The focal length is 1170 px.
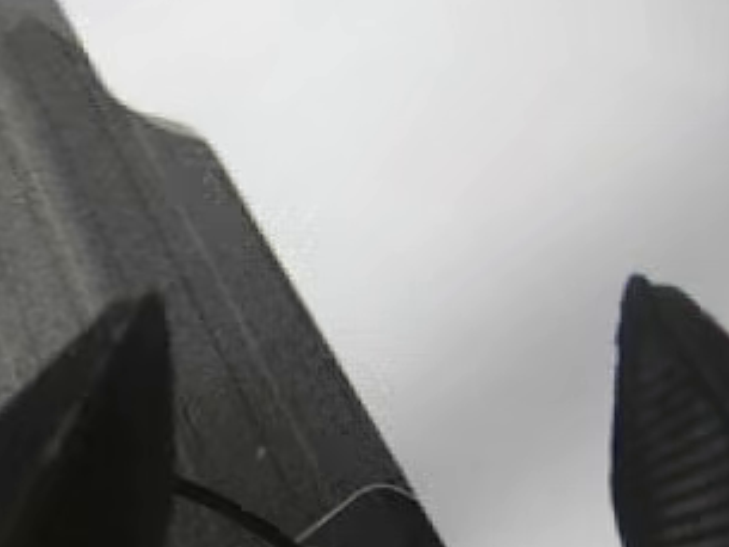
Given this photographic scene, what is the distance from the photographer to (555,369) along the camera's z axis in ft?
1.158

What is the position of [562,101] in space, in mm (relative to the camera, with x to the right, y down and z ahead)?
(66, -57, 382)

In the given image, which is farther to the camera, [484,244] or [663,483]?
[484,244]

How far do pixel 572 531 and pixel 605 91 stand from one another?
0.137 metres

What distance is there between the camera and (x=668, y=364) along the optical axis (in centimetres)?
10.0

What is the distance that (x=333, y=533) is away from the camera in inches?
49.21

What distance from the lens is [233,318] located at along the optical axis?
1.409 metres

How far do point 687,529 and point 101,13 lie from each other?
437 mm

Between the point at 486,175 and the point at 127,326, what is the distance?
0.937 feet

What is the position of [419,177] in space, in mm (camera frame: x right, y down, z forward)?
(19, -32, 397)

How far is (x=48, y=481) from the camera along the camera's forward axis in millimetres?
86

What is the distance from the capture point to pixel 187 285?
4.766ft

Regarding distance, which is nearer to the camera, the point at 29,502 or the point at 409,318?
the point at 29,502

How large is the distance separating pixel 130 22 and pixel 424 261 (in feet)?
0.600

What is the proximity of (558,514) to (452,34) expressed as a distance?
0.169 m

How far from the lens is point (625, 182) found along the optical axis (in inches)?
14.28

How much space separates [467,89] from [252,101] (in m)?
0.088

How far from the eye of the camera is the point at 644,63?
0.373 metres

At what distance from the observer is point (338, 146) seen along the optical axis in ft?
1.363

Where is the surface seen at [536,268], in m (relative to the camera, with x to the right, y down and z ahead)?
(0.054, -0.001, 0.366)
